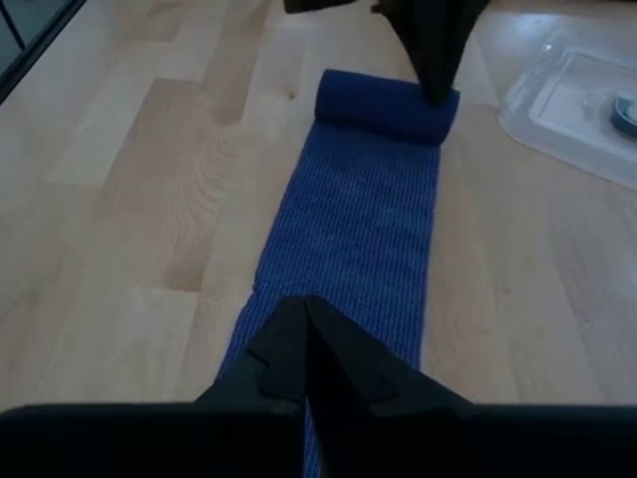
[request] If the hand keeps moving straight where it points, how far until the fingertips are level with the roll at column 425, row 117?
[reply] Roughly 9.0 inches
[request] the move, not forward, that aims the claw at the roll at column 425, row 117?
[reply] Right: 4.2 inches, up: 1.2 inches
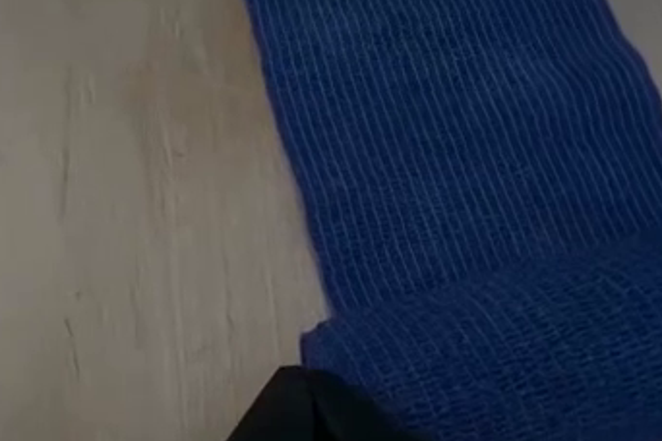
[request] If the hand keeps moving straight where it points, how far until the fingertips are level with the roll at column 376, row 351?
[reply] Roughly 0.4 inches
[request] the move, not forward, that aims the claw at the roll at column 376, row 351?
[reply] Right: 0.5 inches, up: 0.2 inches
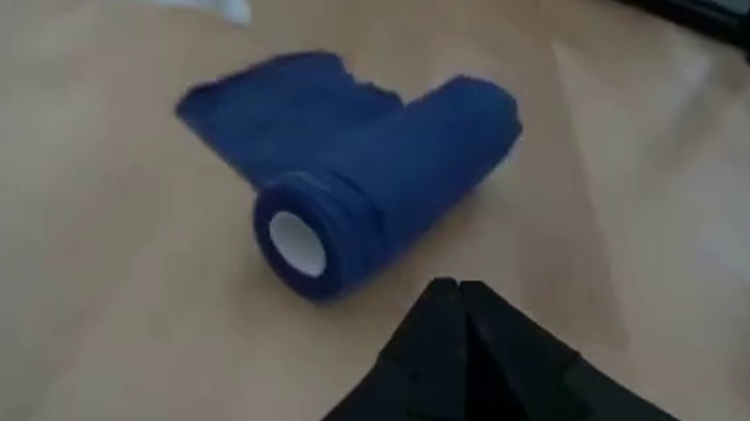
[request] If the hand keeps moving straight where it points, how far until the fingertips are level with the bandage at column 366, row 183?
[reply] Roughly 3.1 inches
